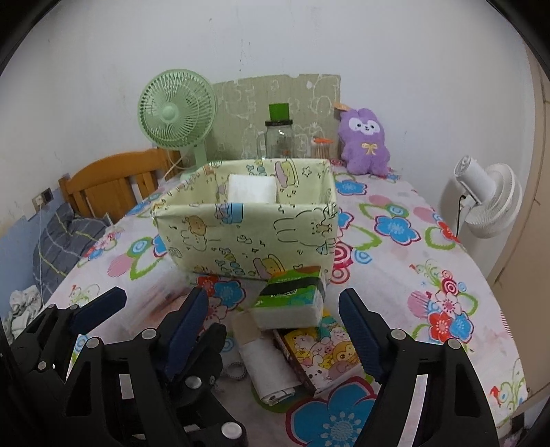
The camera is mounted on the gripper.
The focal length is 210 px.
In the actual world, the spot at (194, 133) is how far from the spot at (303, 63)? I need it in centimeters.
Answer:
My estimate is 38.7 cm.
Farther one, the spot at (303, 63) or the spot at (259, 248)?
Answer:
The spot at (303, 63), I'd say.
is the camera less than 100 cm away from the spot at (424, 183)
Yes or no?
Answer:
Yes
